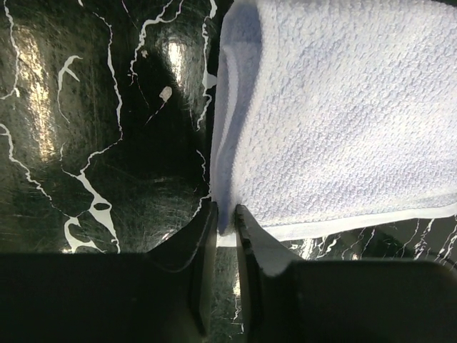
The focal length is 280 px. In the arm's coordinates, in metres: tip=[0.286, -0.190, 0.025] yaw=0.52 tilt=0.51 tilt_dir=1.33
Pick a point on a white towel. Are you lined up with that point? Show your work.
White towel: at (335, 133)
Spot straight below the gripper: (226, 210)
Gap right in the picture ≈ 0.058 m
Gap up in the picture ≈ 0.039 m
Picture right, in the arm's axes = (cos(yaw), sin(yaw)) = (cos(0.52), sin(0.52)) = (0.868, 0.497)
Picture up, in the arm's axes = (-sin(yaw), cos(yaw)) = (-0.497, 0.868)
Move = gap right × picture right + gap up × picture up = 0.058 × (0.868, 0.497) + 0.039 × (-0.497, 0.868) = (0.031, 0.063) m
New position = tip + move = (0.286, -0.190) + (0.031, 0.063) = (0.317, -0.127) m
Length of the move = √(0.031² + 0.063²) = 0.070 m
Lined up (within 0.02 m)? 0.070 ≥ 0.02, so no
